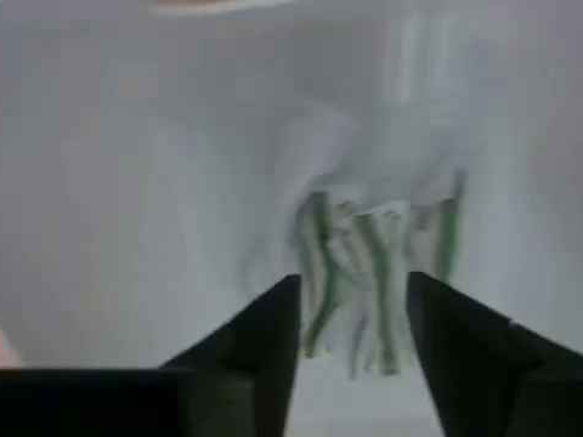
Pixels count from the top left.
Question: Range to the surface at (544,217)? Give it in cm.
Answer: 13.9cm.

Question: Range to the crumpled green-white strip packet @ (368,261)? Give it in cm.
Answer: 15.0cm.

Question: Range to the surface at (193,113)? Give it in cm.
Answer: 13.3cm.

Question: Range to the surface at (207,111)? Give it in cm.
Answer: 13.2cm.

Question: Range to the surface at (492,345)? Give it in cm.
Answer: 6.2cm.

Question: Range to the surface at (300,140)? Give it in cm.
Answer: 13.3cm.

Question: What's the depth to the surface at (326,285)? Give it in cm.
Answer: 15.6cm.

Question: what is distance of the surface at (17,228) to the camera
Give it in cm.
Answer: 15.9cm.

